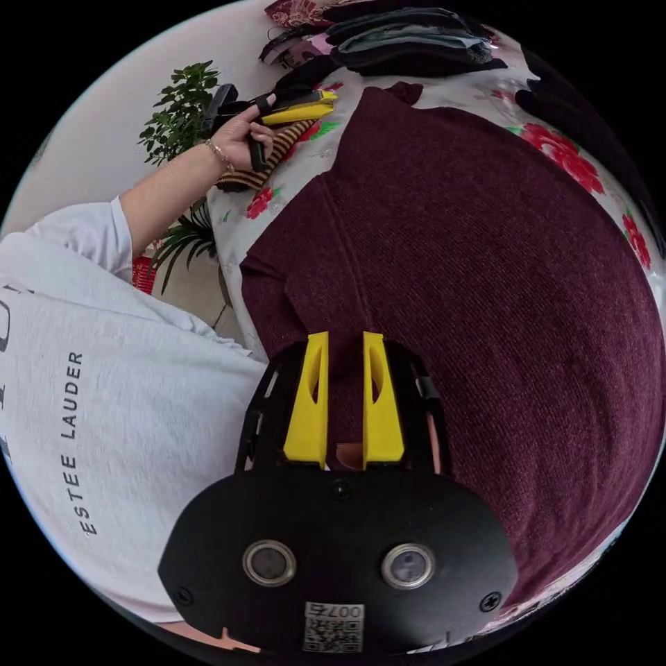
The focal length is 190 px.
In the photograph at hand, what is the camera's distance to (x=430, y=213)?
0.459 feet

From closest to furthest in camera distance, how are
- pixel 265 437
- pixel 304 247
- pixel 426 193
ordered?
pixel 265 437
pixel 426 193
pixel 304 247

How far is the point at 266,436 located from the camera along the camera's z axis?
65 mm

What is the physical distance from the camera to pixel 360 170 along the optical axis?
17.4 cm

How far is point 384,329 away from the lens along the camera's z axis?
0.515 ft

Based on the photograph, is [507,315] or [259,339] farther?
[259,339]

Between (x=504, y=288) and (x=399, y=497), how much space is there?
155mm

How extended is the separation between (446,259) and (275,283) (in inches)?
6.88

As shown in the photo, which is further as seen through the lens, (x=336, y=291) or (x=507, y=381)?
(x=336, y=291)

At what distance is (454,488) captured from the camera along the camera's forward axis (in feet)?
0.134

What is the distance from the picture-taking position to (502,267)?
0.111 metres

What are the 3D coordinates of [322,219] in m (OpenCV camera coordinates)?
(-0.013, -0.128, 0.185)

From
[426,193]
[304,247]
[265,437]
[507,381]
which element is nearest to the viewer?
[265,437]

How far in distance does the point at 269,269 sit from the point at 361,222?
0.381 ft

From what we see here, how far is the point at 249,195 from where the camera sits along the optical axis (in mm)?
311

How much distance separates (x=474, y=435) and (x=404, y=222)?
0.188 meters

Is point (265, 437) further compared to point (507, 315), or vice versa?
point (507, 315)

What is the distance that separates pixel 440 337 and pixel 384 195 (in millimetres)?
148

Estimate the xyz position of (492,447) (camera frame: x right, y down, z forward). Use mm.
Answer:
(123, 83, 108)

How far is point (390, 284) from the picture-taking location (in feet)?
0.514

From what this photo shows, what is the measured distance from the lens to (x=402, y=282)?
0.152 meters

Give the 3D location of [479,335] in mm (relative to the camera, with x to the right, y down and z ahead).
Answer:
(108, -4, 122)

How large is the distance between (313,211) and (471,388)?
22.9 cm
